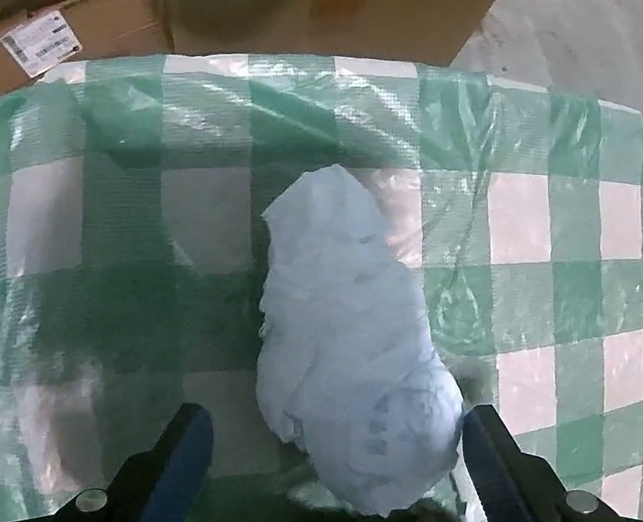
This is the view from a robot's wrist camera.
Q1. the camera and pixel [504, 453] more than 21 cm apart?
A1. no

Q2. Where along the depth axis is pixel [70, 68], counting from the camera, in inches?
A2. 5.2

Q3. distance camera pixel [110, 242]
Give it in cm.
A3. 12.9

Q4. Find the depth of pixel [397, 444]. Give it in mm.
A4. 106

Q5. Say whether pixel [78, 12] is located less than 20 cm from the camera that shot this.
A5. no

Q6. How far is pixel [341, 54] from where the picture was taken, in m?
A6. 0.454

